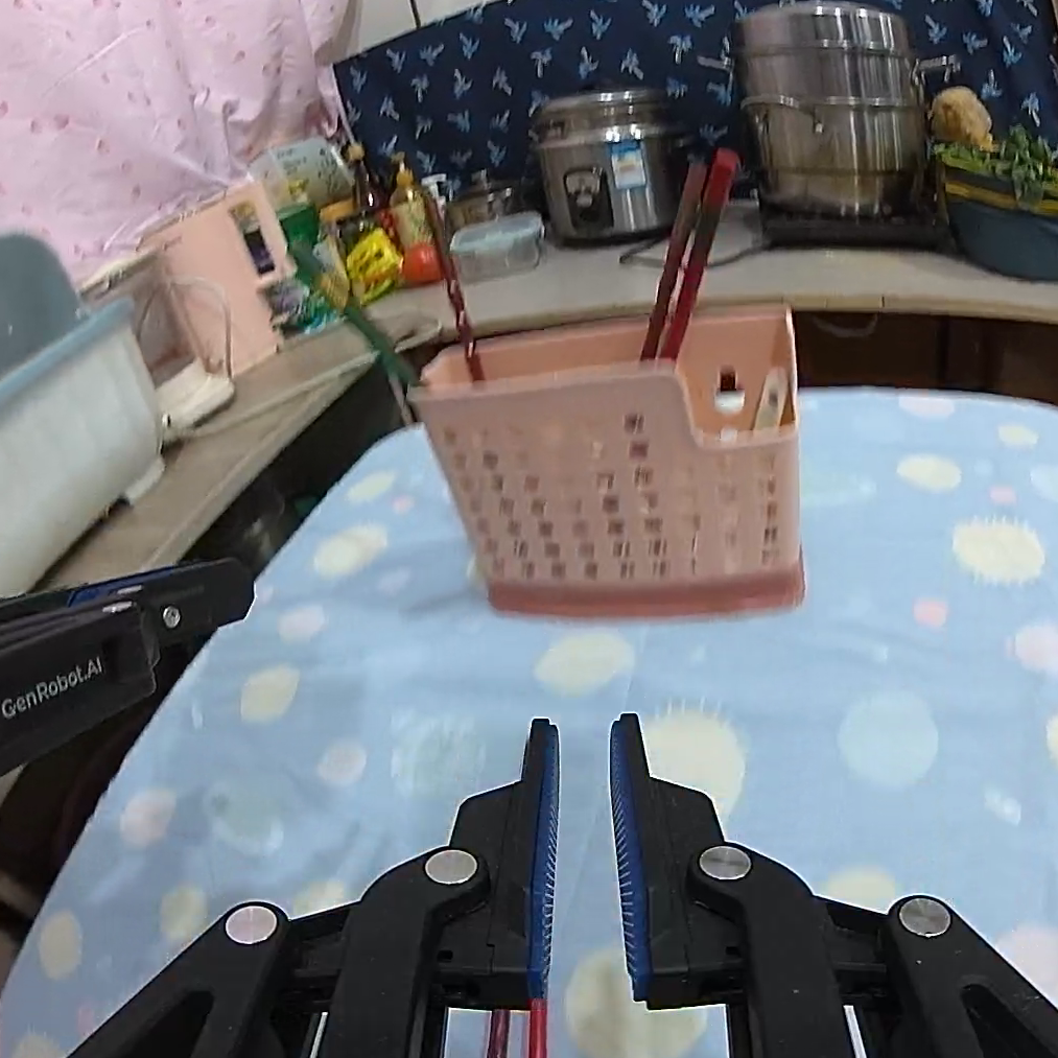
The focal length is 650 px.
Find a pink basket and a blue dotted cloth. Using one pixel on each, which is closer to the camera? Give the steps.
Pink basket: pixel (615, 485), depth ≈ 30.7 cm
Blue dotted cloth: pixel (997, 710), depth ≈ 25.5 cm
Compare the depths: 25.5 < 30.7
Closer to the camera: blue dotted cloth
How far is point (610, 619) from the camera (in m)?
0.36
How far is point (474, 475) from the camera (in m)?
0.33
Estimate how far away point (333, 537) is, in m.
0.50
